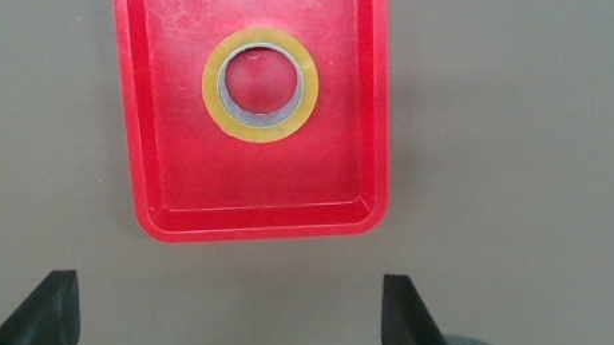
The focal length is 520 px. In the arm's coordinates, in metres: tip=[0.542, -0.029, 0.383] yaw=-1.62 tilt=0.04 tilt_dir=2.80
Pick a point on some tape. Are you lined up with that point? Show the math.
Tape: pixel (246, 126)
Spot straight below the gripper: (259, 99)
Error right in the image ≈ -0.012 m
Error up in the image ≈ -0.019 m
Image right, in the arm's axes = (cos(yaw), sin(yaw)) = (cos(-1.62), sin(-1.62)) = (-0.049, -0.999)
Image up, in the arm's axes = (-sin(yaw), cos(yaw)) = (0.999, -0.049)
Move = error right · image right + error up · image up = -0.012 · (-0.049, -0.999) + (-0.019) · (0.999, -0.049) = (-0.018, 0.013) m
New position = tip + move = (0.542, -0.029) + (-0.018, 0.013) = (0.524, -0.016) m
Length of the move = √((-0.018)² + 0.013²) = 0.022 m
Lined up (within 0.02 m)? 0.022 ≥ 0.02, so no
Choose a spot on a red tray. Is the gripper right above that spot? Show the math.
Red tray: pixel (253, 16)
Spot straight below the gripper: (259, 99)
Error right in the image ≈ -0.004 m
Error up in the image ≈ 0.086 m
Image right, in the arm's axes = (cos(yaw), sin(yaw)) = (cos(-1.62), sin(-1.62)) = (-0.049, -0.999)
Image up, in the arm's axes = (-sin(yaw), cos(yaw)) = (0.999, -0.049)
Move = error right · image right + error up · image up = -0.004 · (-0.049, -0.999) + 0.086 · (0.999, -0.049) = (0.086, 0.000) m
New position = tip + move = (0.542, -0.029) + (0.086, 0.000) = (0.628, -0.029) m
Length of the move = √(0.086² + 0.000²) = 0.086 m
Lined up (within 0.02 m)? 0.086 ≥ 0.02, so no
